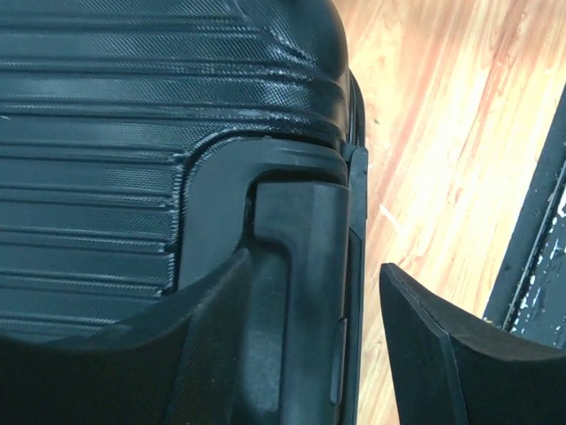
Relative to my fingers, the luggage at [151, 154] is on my left.
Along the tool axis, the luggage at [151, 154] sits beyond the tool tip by 4.7 cm.
